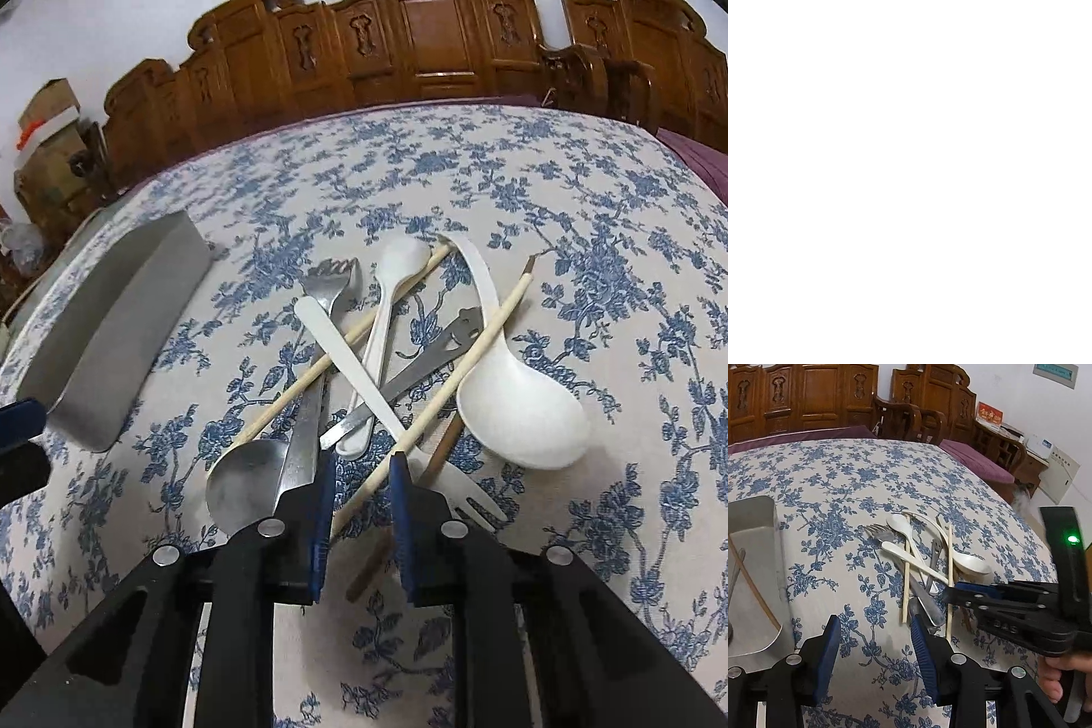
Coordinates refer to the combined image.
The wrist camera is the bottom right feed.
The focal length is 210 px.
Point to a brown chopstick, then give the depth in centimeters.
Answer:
(751, 582), 18.2 centimeters

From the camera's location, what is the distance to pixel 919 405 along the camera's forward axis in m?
1.204

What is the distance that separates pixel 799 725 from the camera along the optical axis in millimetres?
37

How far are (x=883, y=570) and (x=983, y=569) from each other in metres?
0.142

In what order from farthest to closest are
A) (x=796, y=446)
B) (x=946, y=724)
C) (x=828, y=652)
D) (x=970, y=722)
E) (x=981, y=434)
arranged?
1. (x=981, y=434)
2. (x=796, y=446)
3. (x=946, y=724)
4. (x=828, y=652)
5. (x=970, y=722)

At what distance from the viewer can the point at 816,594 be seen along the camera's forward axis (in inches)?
8.03

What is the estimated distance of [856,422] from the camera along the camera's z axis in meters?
1.085

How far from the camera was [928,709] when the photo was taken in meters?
0.150

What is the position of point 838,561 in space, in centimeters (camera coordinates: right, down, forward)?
(-8.8, 1.8, 24.5)

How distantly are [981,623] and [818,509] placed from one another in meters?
0.280

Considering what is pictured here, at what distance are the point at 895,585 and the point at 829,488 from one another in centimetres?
23.2

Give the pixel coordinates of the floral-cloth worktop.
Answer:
(843, 491)

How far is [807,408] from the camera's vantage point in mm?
901

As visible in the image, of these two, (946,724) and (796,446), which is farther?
(796,446)

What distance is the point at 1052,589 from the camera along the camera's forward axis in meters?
0.171

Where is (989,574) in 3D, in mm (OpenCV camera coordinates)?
(125, 41, 303)

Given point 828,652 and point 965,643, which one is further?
point 965,643

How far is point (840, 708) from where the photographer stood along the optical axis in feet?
0.428

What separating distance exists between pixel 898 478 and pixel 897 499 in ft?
0.305
